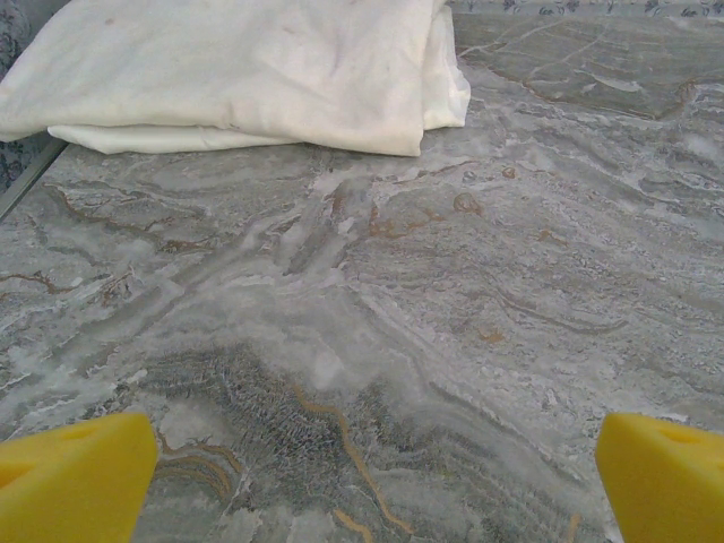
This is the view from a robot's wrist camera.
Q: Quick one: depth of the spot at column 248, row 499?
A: Maybe 14.2 cm.
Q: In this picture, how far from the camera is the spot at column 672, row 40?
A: That's 31.6 cm.
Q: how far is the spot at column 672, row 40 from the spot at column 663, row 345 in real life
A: Close to 26.6 cm.
